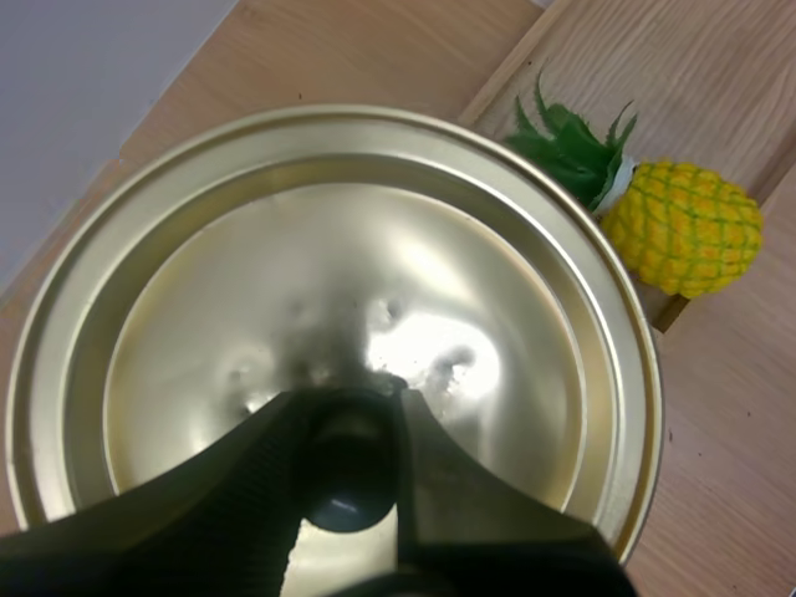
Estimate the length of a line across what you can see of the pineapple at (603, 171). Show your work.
True span ~ 13.2 cm
Opposite edges: (516, 108), (743, 272)
Span in the image = sqrt((743 - 516)**2 + (272 - 108)**2) = 280 px
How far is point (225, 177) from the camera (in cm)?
13.0
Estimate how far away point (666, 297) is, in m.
0.262
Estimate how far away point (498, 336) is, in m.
0.143
